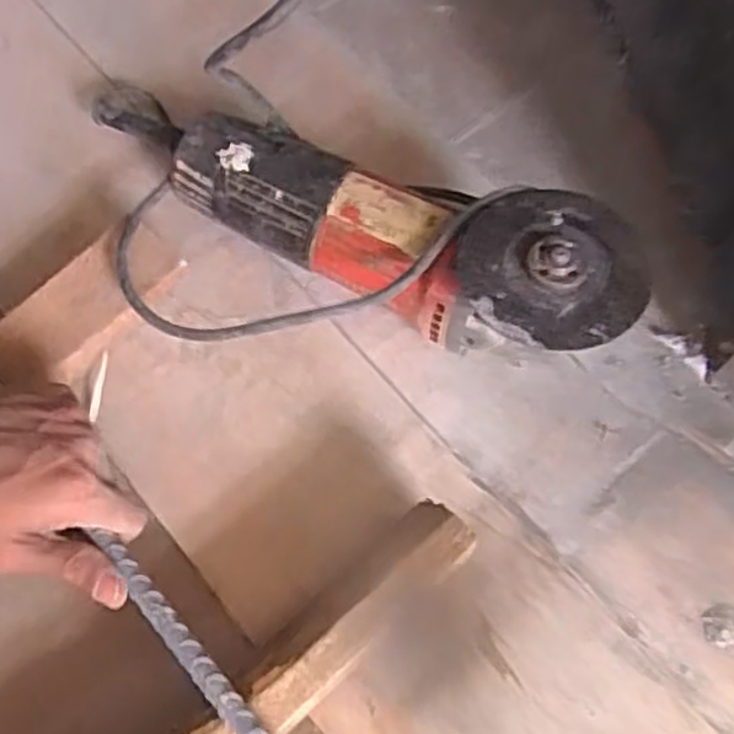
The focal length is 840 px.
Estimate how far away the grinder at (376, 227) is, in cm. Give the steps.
Endpoints: (92, 120), (639, 251)
Real span ~ 31.7 cm
Apparent span = sqrt((639 - 92)**2 + (251 - 120)**2) = 562 px
Distance from the camera = focal length * real span / apparent span = 840 * 31.7 / 562 = 47.4 cm
